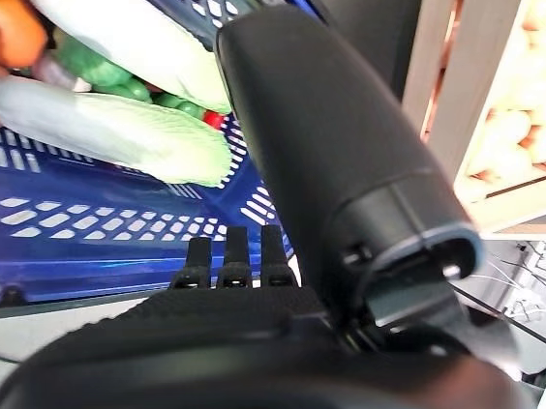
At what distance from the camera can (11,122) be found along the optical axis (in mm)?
314

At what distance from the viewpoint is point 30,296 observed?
0.654 feet

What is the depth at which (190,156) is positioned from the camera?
439 millimetres

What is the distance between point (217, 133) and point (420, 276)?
1.489 feet

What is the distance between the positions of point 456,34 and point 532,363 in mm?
1879

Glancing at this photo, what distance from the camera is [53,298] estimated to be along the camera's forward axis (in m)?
0.21

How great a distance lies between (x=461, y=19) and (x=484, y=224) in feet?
0.98

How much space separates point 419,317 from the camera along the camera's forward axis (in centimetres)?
5.5

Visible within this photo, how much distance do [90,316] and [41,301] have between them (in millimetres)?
500

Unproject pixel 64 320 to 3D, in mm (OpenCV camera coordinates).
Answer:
(-423, 236, 580)

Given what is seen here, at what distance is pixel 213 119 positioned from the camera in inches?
19.41

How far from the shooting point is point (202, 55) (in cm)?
36.5

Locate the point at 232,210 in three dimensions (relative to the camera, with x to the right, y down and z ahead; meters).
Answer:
(-0.067, 0.010, 0.489)

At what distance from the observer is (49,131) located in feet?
1.10

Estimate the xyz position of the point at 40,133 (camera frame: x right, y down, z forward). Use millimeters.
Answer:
(-269, -82, 333)

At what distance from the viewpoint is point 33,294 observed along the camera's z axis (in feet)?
0.66

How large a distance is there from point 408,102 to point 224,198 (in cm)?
32.1
